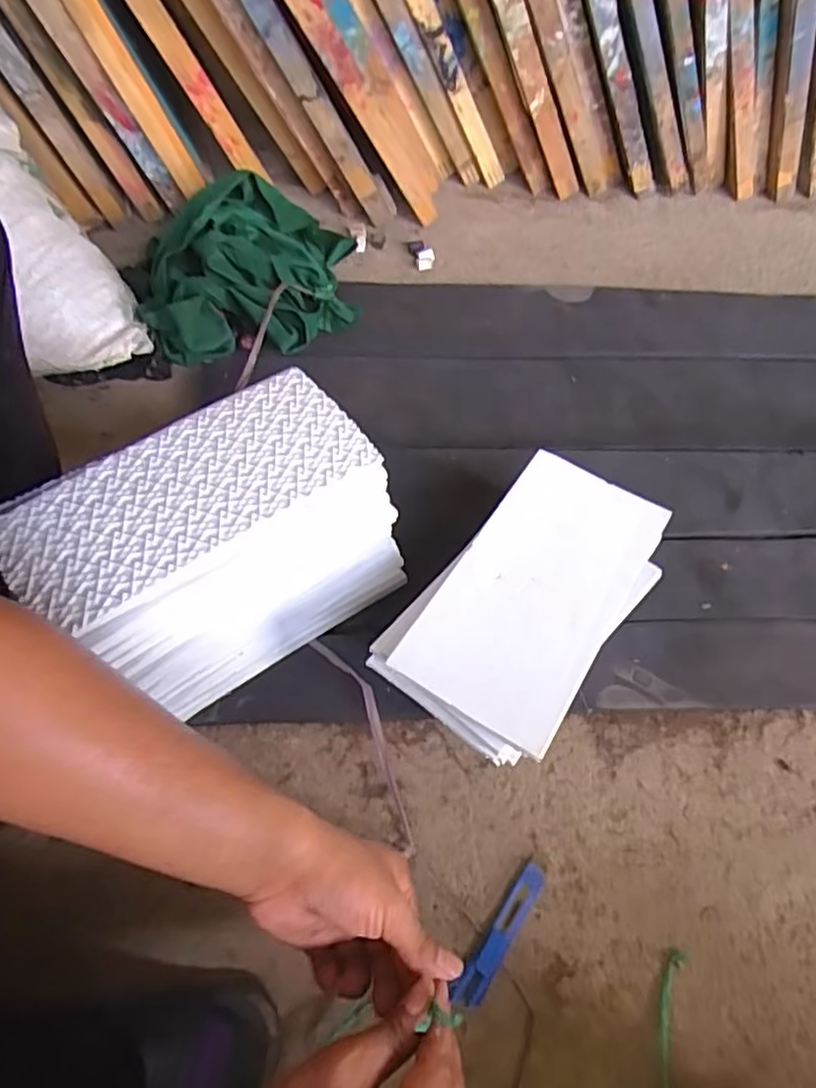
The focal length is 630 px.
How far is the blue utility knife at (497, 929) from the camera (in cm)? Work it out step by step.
Edges: (538, 864), (455, 1009)
True span across the view ≈ 15.2 cm
Span in pixels = √((538 - 455)² + (1009 - 864)²) = 167 px
Depth = focal length × true span / span in pixels = 630 × 15.2 / 167 = 57.3 cm
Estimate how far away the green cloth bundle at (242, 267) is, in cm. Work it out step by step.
Edges: (138, 308), (352, 309)
True span across the view ≈ 30.7 cm
Span in pixels = √((352 - 138)² + (309 - 308)²) = 214 px
Depth = focal length × true span / span in pixels = 630 × 30.7 / 214 = 90.4 cm
